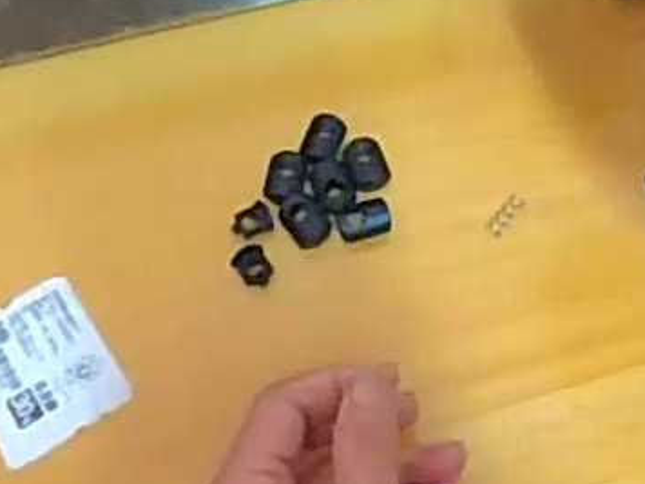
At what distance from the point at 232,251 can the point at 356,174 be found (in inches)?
2.21

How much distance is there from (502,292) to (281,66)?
12.9 centimetres

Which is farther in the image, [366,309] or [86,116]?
[86,116]

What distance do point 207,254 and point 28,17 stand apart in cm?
11.0

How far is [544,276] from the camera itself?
16.62 inches

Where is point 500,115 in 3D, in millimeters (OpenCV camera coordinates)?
(72, -51, 450)

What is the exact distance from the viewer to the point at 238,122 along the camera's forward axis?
1.470 ft

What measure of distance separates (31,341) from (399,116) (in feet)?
0.540

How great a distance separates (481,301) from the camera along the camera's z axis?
41.9 cm

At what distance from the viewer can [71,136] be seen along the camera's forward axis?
45.8 centimetres

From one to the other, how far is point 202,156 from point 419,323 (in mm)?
108

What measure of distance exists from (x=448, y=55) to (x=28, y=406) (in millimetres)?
214

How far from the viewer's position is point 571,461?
1.273 feet

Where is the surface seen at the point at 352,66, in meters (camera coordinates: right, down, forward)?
(0.012, -0.072, 0.459)

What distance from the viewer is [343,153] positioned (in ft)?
1.449

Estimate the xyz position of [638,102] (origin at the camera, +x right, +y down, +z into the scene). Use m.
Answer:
(0.128, -0.056, 0.449)

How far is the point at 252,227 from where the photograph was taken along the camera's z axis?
0.431 meters

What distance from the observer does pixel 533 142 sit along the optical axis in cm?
44.4

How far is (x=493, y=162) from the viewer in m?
0.441
